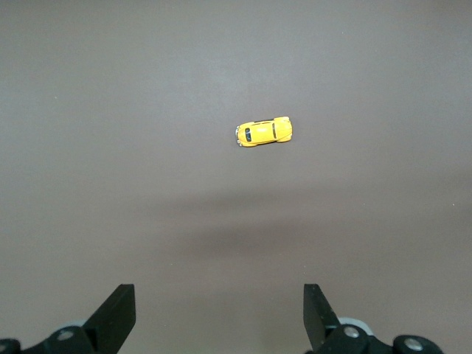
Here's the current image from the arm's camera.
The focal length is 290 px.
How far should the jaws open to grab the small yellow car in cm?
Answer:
4.4 centimetres.
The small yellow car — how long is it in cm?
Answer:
10.9 centimetres.
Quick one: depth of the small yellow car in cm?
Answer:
55.5 centimetres.
